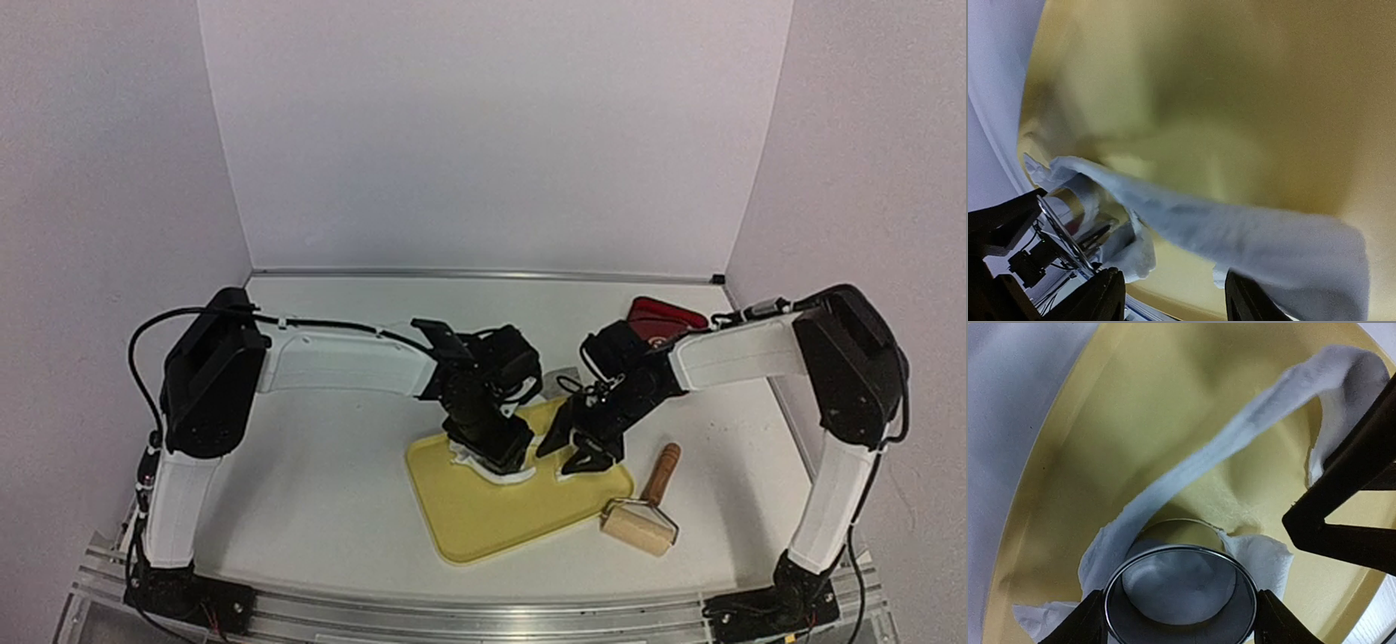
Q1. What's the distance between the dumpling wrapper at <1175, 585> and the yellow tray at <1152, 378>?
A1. approximately 9.5 centimetres

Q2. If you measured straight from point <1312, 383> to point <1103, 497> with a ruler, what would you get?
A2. approximately 11.0 centimetres

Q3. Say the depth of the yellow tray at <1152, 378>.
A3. approximately 11.0 centimetres

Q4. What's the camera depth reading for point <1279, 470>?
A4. approximately 12.3 centimetres

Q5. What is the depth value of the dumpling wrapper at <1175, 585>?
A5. approximately 11.2 centimetres

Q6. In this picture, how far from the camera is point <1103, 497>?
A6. approximately 11.6 centimetres

